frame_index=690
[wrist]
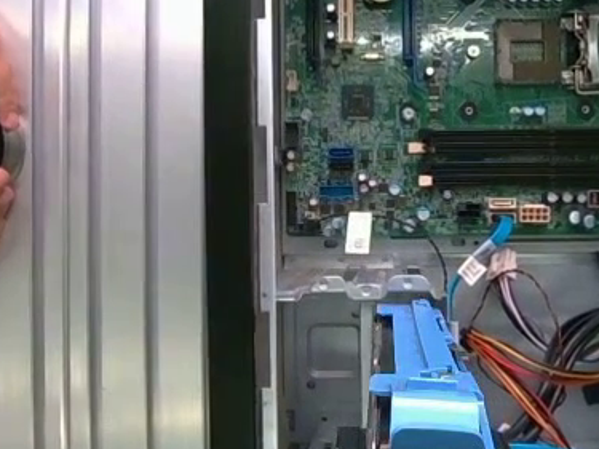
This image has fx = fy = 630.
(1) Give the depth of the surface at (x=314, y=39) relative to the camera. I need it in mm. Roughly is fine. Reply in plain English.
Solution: 404 mm or so.
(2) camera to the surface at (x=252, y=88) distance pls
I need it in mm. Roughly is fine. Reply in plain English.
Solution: About 260 mm from the camera.
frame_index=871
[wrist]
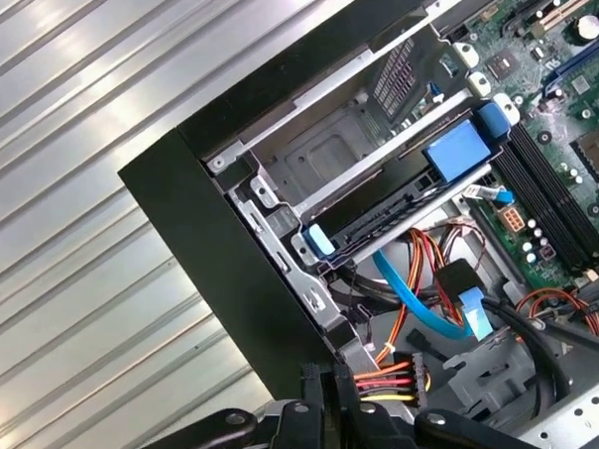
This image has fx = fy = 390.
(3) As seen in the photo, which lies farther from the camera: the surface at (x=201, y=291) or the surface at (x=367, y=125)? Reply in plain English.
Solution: The surface at (x=367, y=125) is the more distant one.
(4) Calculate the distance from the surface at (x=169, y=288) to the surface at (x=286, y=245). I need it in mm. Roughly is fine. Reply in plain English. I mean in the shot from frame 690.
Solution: Just about 89 mm.
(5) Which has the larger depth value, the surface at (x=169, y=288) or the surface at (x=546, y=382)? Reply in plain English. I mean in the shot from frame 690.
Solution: My answer is the surface at (x=169, y=288).
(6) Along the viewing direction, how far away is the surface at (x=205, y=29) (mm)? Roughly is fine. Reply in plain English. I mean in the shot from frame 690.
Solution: Depth: 259 mm.
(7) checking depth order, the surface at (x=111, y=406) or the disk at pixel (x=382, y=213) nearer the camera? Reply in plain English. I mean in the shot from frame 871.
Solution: the disk at pixel (x=382, y=213)
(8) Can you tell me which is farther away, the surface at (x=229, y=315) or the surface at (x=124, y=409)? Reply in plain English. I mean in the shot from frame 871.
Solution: The surface at (x=124, y=409) lies farther out.
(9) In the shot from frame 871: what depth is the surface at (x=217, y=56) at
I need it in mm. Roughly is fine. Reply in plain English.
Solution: That's 360 mm.
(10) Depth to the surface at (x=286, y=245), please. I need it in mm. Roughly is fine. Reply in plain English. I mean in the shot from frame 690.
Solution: Somewhere near 421 mm.
